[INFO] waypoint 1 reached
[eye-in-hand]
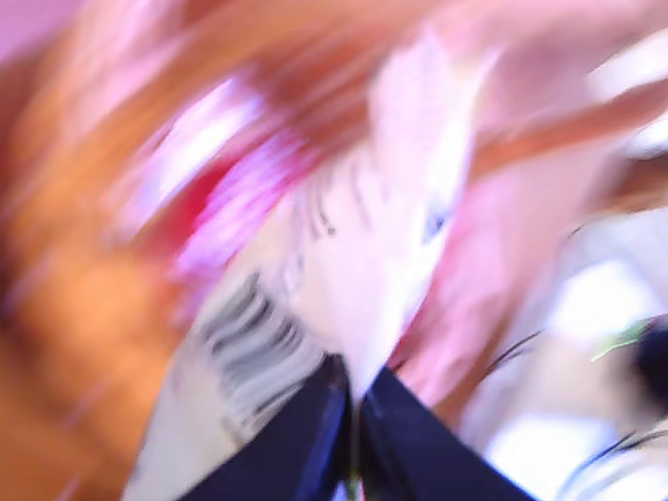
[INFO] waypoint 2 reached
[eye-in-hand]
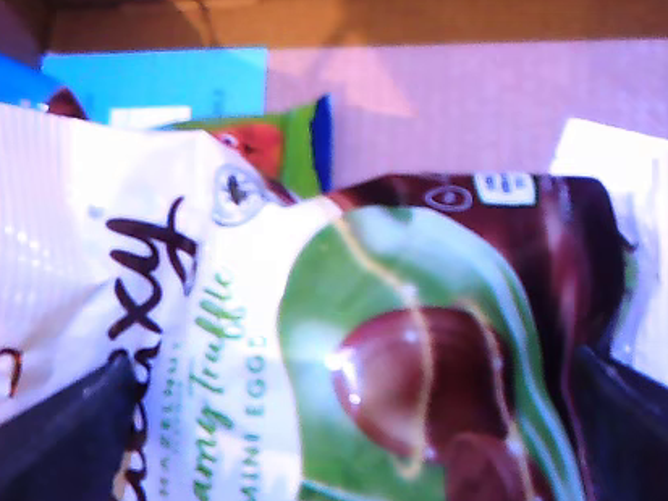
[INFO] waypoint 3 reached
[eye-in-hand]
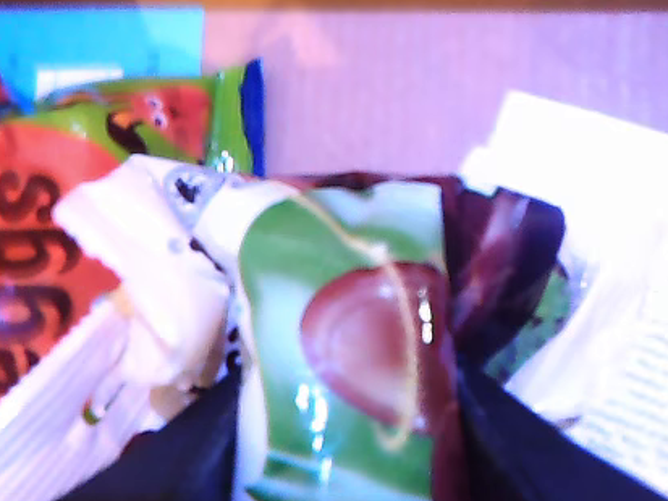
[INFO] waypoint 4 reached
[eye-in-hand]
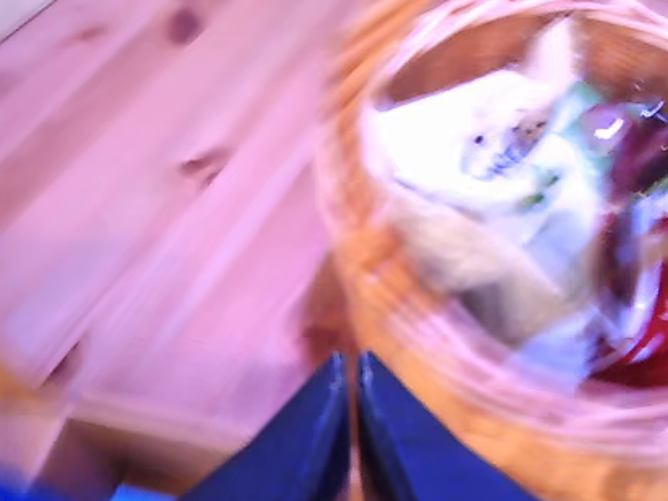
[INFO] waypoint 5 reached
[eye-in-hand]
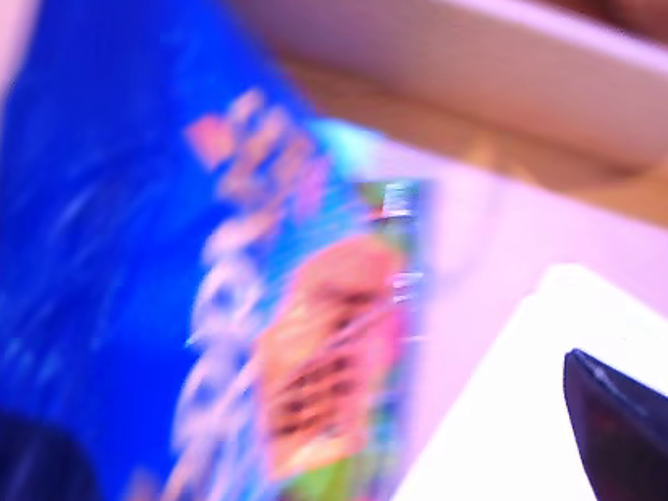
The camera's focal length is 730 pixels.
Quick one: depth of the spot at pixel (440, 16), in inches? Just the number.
6.5
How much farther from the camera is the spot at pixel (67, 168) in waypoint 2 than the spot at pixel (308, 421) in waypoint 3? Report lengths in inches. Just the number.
1.1
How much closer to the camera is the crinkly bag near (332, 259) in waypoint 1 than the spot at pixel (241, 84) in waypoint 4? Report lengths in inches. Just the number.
14.1
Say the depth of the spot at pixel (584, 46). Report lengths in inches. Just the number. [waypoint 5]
6.5
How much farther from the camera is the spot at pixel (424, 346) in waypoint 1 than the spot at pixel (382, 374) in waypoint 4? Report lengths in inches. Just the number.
7.7
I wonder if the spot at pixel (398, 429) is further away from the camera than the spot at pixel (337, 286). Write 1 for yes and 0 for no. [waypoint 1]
0
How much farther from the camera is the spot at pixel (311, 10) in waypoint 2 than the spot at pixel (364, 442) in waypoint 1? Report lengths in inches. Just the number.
2.7
